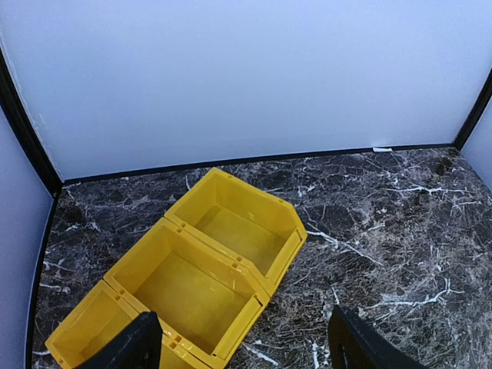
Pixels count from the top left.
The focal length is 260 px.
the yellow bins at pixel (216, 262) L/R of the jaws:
Left
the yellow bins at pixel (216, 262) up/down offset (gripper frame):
Down 0.132 meters
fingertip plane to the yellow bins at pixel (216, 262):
0.193 meters
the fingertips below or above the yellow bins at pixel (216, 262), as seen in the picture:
Below
